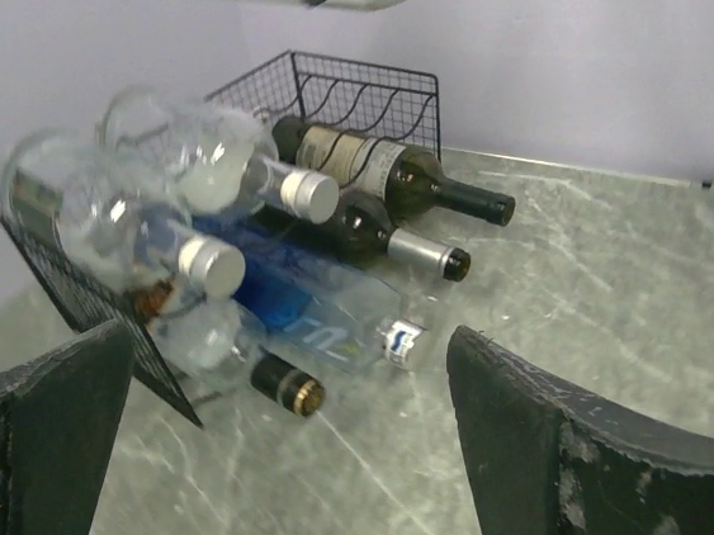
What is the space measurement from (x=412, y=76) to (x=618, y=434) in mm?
713

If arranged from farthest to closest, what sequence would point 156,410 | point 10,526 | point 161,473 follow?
point 156,410 > point 161,473 > point 10,526

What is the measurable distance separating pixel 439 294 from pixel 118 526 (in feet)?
1.074

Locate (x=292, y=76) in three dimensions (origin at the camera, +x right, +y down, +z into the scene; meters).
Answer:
(-0.100, -0.290, 0.829)

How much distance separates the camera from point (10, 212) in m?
0.406

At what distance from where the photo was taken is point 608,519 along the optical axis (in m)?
0.076

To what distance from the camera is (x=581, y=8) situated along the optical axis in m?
0.602

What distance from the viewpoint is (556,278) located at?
0.523m

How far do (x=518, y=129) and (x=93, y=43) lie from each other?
20.76 inches

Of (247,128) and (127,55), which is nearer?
(247,128)

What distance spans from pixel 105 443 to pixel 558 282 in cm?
46.4

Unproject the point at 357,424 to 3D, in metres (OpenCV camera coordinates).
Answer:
(-0.001, 0.121, 0.424)

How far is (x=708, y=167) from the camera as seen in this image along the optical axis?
648mm

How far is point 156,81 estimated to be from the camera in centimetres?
69.6

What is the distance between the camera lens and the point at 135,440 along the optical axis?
0.427m

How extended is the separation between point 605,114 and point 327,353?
453 mm

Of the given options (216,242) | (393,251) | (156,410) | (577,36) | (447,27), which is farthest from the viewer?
(447,27)

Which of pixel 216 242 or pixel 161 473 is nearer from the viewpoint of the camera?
pixel 216 242

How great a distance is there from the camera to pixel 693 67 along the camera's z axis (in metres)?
0.594

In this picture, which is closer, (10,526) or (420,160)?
(10,526)

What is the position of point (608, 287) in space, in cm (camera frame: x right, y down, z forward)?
(22.3, 1.8, 50.8)

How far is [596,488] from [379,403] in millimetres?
365

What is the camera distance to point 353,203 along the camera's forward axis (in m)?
0.516
